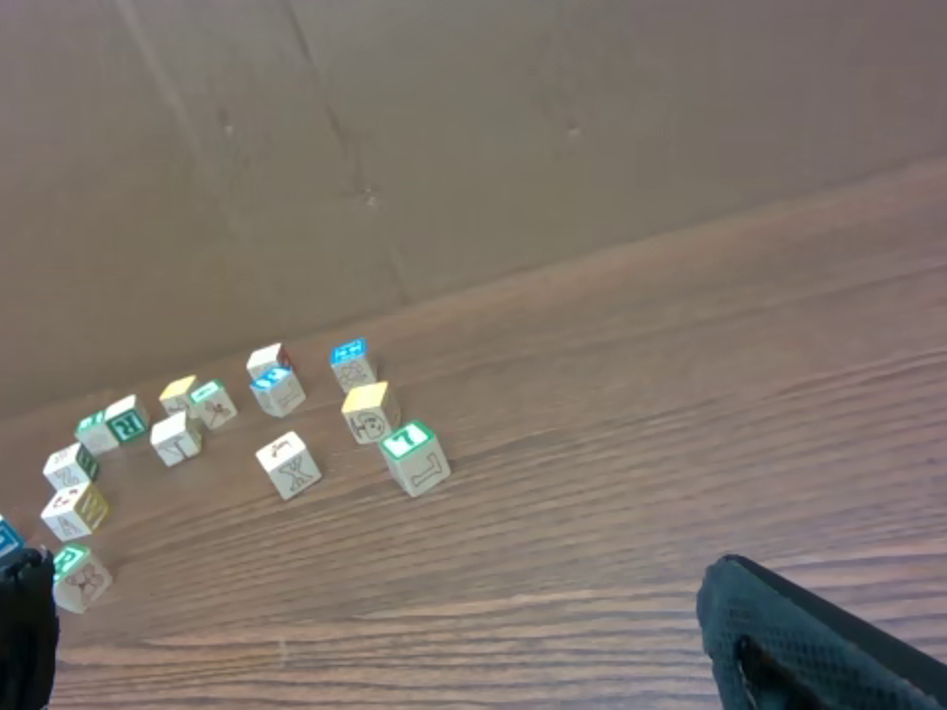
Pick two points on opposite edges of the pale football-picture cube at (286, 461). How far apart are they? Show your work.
Actual size ≈ 3.8 cm
Edge pixels: (274, 442), (304, 488)
Size in the image = √((304 − 274)² + (488 − 442)²) = 55 px
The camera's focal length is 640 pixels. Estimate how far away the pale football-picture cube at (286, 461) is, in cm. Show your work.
Distance from the camera = focal length × actual size / size in the image = 640 × 3.8 / 55 = 44.2 cm
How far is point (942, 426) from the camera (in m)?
0.295
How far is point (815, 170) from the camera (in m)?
0.528
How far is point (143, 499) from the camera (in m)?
0.516
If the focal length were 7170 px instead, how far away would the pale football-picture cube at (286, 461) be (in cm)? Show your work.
Distance from the camera = focal length × actual size / size in the image = 7170 × 3.8 / 55 = 495.4 cm
